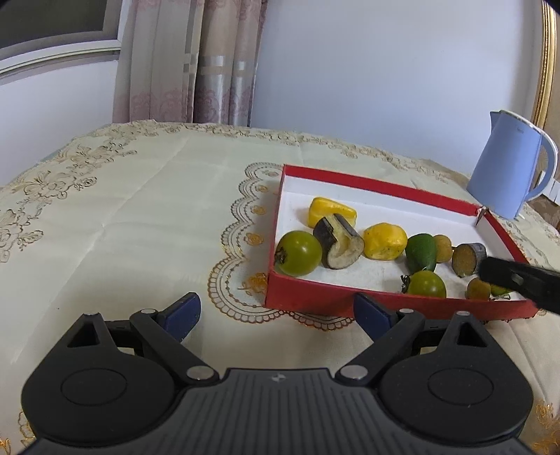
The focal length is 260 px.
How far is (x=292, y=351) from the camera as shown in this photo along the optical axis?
0.495 feet

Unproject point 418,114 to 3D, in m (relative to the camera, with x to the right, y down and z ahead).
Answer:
(0.599, -0.508, 0.928)

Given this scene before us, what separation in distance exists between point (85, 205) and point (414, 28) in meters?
1.242

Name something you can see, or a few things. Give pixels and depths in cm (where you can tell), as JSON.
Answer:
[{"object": "red-rimmed white tray", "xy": [308, 299], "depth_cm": 16.4}, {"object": "green tomato", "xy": [300, 252], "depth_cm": 18.6}, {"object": "light blue kettle", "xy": [510, 164]}, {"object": "cream embroidered tablecloth", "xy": [121, 224], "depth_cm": 22.1}]

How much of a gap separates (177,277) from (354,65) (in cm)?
114.3

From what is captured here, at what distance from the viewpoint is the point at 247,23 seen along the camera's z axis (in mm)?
782

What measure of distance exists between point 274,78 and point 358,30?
46.7 centimetres

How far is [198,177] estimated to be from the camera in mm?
323

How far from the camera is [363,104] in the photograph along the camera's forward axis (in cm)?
100.9

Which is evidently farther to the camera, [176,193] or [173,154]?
[173,154]

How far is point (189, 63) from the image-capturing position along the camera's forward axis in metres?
0.663

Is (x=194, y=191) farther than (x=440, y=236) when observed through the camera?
Yes

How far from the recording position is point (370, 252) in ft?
0.742

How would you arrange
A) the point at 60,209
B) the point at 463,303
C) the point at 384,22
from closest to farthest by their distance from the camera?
the point at 463,303 < the point at 60,209 < the point at 384,22

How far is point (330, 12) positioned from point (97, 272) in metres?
1.271

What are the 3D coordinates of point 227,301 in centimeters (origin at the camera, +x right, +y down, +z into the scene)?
(-3.5, 4.7, 17.6)

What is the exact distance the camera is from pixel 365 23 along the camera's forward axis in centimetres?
81.1

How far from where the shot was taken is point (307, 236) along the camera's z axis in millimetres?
191
